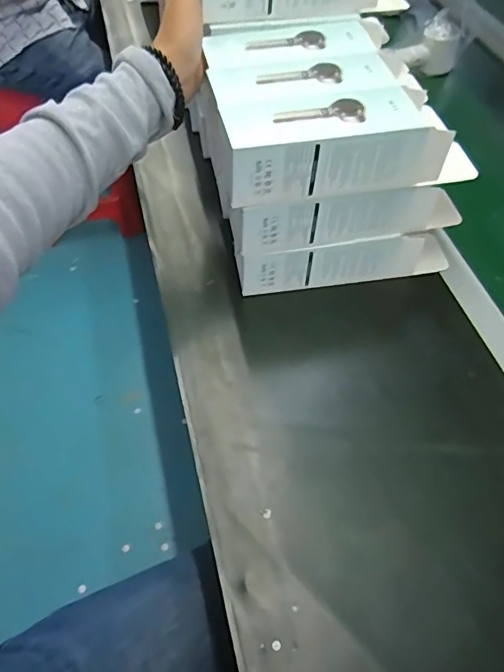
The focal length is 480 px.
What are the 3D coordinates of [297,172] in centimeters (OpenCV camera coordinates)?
(3.7, -13.3, 38.9)

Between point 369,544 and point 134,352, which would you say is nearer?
point 369,544

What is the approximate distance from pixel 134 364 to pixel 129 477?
0.302m

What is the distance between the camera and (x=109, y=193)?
143.8cm

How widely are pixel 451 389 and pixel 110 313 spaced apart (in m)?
1.081

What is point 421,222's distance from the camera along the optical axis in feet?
1.569

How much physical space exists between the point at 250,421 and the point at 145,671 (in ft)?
0.851

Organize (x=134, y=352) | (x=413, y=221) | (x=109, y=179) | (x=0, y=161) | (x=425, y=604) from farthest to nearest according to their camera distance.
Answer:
(x=134, y=352)
(x=413, y=221)
(x=109, y=179)
(x=425, y=604)
(x=0, y=161)

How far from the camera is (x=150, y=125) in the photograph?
0.394 meters

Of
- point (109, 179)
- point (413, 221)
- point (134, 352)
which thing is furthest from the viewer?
point (134, 352)

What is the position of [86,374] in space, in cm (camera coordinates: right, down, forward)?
(-42.5, 9.9, 123.4)

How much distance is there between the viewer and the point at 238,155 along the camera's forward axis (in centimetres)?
36.7

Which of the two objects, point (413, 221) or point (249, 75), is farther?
point (413, 221)

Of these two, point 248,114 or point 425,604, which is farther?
point 248,114

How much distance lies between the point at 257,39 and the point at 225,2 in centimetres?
4.5

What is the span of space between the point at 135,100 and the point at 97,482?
3.119ft

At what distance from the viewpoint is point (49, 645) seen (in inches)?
18.11

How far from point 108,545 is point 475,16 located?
121.7cm

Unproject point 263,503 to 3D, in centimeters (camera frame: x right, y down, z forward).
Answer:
(0.9, 13.6, 38.9)

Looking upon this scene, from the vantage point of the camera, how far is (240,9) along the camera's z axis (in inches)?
18.34

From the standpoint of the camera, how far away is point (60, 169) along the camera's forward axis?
0.327 m

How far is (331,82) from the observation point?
41.6 centimetres

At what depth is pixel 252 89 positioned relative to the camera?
408mm
